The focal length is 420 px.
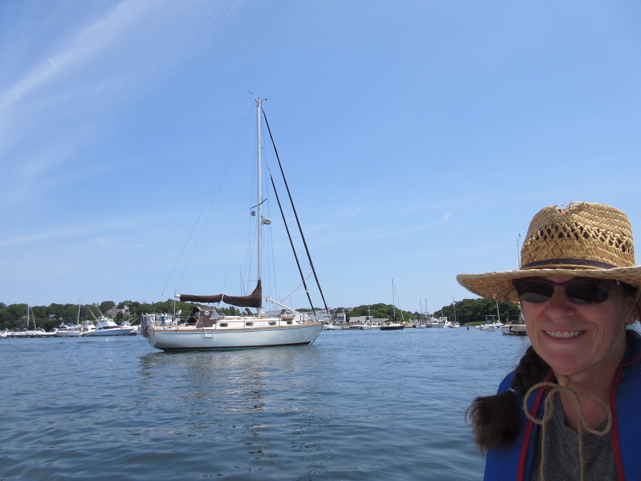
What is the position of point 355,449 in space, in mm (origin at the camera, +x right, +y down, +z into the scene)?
(504, 3047, 6047)

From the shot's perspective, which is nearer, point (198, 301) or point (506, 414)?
point (506, 414)

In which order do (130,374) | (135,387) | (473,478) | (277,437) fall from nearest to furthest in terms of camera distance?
(473,478), (277,437), (135,387), (130,374)

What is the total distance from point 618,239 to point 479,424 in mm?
877

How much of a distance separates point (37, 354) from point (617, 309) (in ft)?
132

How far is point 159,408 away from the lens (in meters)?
9.48

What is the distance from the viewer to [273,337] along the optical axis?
2719 cm

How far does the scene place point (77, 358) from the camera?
2786 cm

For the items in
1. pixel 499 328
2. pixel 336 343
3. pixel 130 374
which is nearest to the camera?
pixel 130 374

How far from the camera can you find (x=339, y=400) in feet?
31.9

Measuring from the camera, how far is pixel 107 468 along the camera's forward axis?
5688mm

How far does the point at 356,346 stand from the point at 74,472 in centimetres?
2966

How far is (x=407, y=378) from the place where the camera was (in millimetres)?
13250

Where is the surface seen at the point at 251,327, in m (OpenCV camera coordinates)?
(-4.40, 5.54, 26.58)

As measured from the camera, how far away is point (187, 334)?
1014 inches

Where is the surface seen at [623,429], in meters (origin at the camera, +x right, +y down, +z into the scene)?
(1.01, 0.63, 1.38)

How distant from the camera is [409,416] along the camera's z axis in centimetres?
787

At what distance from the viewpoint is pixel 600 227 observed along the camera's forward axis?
1.43 meters

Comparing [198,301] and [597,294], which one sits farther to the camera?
[198,301]

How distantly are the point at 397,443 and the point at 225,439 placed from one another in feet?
9.22

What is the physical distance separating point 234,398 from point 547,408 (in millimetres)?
9827

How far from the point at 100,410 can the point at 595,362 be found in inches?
422

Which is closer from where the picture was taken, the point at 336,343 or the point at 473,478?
the point at 473,478
